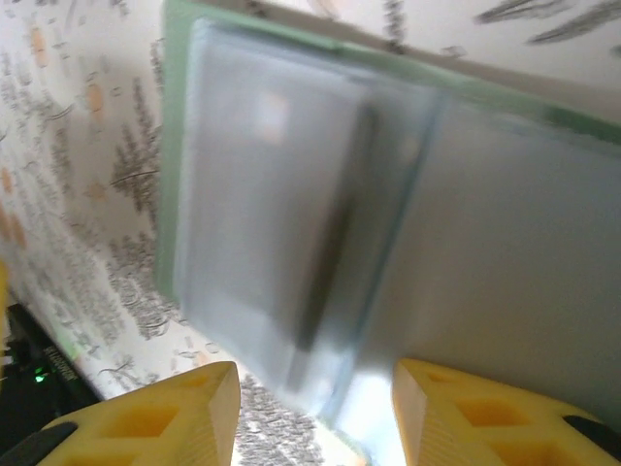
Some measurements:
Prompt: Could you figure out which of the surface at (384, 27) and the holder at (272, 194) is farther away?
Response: It's the holder at (272, 194).

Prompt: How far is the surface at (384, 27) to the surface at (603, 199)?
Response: roughly 53 mm

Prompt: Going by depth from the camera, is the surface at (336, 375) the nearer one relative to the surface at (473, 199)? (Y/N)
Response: N

